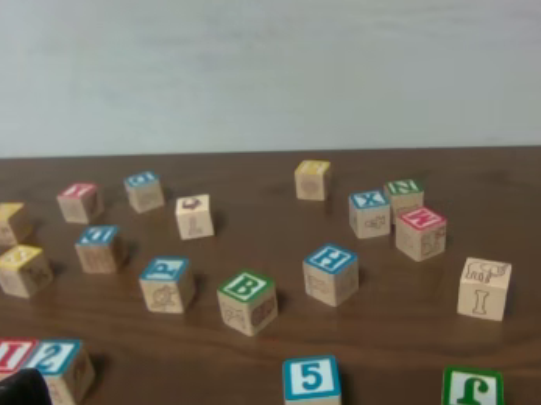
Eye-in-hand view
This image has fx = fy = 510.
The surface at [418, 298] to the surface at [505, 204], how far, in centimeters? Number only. 16.9
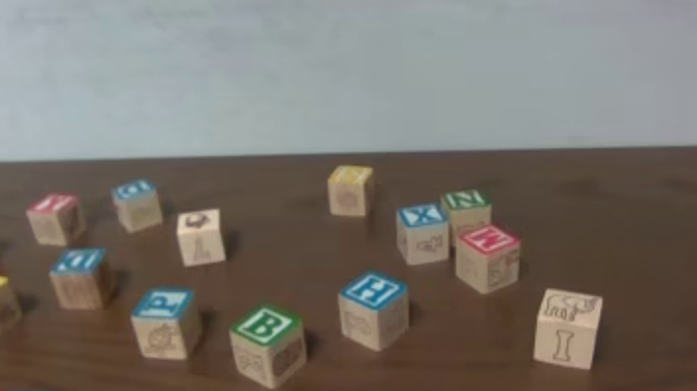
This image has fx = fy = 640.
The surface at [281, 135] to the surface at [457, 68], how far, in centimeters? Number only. 17.9
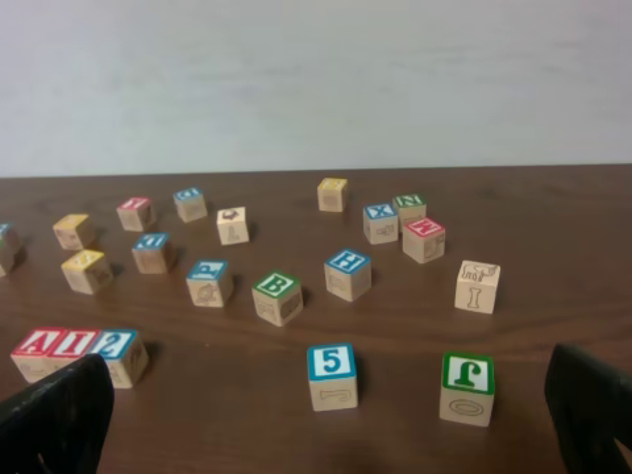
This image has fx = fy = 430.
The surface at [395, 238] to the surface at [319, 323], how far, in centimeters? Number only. 14.0
